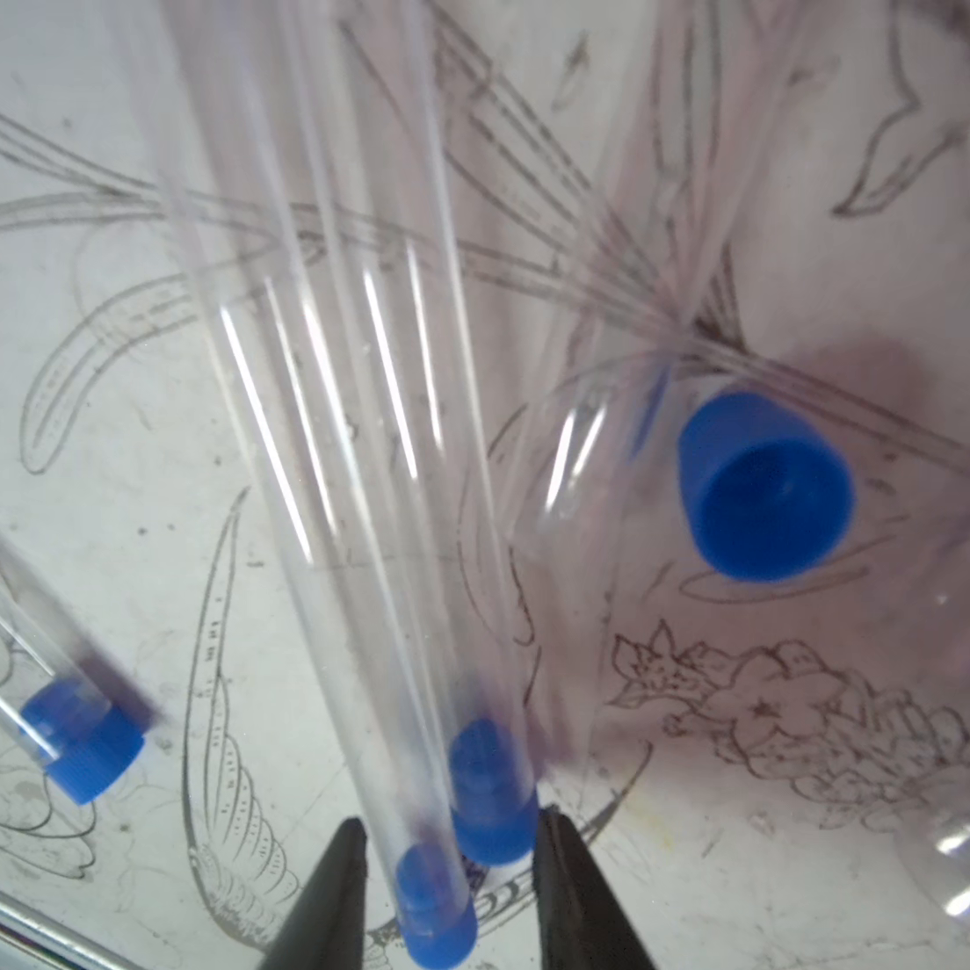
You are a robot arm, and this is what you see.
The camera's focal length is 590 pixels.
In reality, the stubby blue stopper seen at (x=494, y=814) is 0.014 metres wide.
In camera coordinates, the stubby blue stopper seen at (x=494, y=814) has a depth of 0.099 metres.
